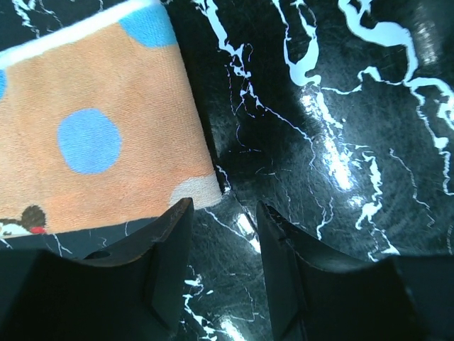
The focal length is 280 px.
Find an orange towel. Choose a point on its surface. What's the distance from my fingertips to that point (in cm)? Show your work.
Where the fingertips would meet: at (224, 209), depth ≈ 14.9 cm
Orange towel: at (106, 143), depth ≈ 17.6 cm
Forward = object depth - fingertip depth = 17.6 - 14.9 = 2.7 cm
Right of the fingertips ≈ -7.6 cm
Down from the fingertips ≈ -3.8 cm
Total distance = √(forward² + right² + down²) = √(2.7² + (-7.6)² + (-3.8)²) = 8.9 cm
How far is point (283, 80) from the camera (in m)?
0.165
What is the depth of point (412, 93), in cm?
15.7
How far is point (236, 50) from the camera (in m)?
0.164
